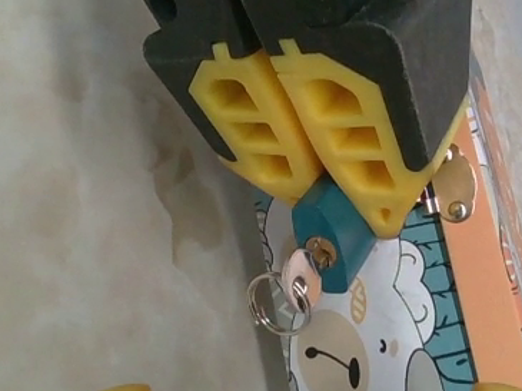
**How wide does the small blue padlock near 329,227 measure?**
1.5 centimeters

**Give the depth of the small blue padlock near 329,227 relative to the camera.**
12.7 centimeters

